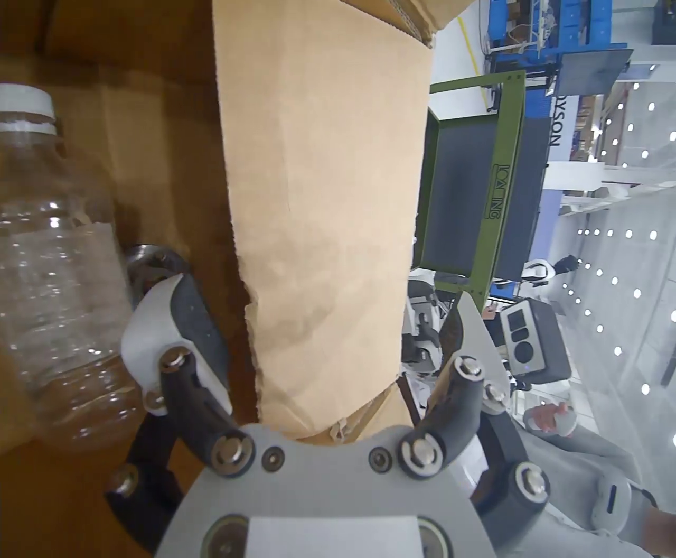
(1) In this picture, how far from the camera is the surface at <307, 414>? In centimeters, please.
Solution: 15 centimeters
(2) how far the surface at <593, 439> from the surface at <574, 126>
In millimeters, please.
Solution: 6293 millimeters
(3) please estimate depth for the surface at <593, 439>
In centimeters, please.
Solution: 71 centimeters
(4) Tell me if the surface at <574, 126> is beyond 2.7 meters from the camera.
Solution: yes
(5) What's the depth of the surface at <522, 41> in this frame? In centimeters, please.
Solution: 343 centimeters
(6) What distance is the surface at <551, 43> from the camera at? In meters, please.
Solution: 3.24 meters
